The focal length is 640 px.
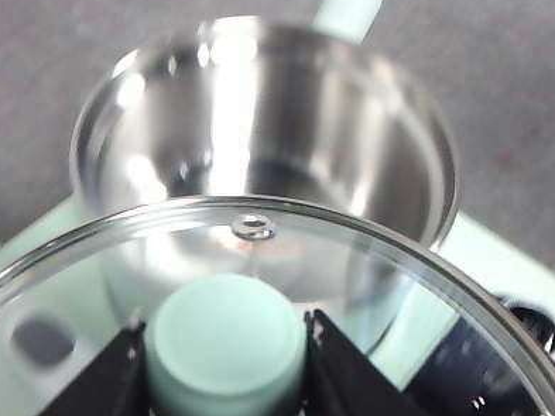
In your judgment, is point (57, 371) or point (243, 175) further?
point (243, 175)

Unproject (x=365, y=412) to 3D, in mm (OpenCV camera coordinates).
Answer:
(11, 27, 86)

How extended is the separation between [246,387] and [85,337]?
0.09 m

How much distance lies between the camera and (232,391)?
0.10 metres

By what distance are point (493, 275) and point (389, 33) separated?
253 millimetres

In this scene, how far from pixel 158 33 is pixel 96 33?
0.05 meters

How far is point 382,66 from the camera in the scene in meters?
0.30

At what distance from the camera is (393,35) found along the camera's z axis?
517 millimetres

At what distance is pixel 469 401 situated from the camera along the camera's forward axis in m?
0.30

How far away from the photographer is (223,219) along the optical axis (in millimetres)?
185

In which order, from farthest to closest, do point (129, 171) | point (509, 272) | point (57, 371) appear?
point (509, 272) > point (129, 171) > point (57, 371)

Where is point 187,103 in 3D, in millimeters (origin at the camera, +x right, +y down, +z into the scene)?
(-44, -51, 309)

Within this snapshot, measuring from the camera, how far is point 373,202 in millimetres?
328

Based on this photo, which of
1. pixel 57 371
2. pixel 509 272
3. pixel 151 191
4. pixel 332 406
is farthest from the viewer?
pixel 509 272

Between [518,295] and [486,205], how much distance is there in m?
0.11

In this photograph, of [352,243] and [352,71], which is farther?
[352,71]

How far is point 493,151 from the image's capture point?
45.8cm

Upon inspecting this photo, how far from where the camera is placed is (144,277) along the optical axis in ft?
0.60

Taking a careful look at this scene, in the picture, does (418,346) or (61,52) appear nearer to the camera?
(418,346)

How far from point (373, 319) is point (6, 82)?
36.1cm

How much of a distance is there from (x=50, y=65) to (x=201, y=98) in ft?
0.69

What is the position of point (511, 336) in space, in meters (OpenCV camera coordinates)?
(0.056, 0.031, 0.162)

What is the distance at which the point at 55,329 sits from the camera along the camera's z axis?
17.0 centimetres
